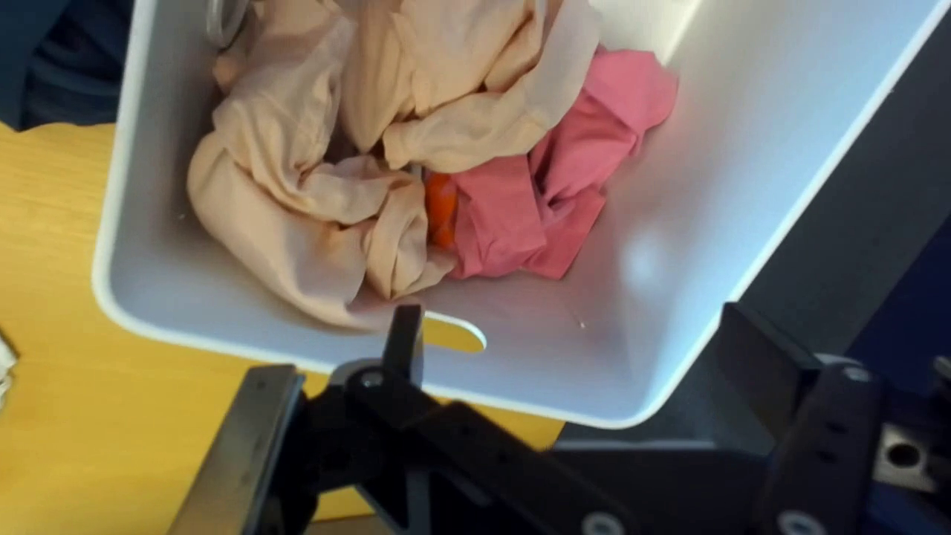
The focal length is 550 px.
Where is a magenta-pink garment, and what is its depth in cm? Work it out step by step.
Location: (506, 215)
Edges: (457, 257), (677, 86)
Apparent span = √((677 − 457)² + (257 − 86)²) = 279 px
Real span ≈ 17.8 cm
Depth = focal length × real span ÷ apparent span = 550 × 17.8 ÷ 279 = 35.1 cm
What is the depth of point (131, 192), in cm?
21.7
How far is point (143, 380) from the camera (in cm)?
42.8
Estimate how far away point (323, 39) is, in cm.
27.5
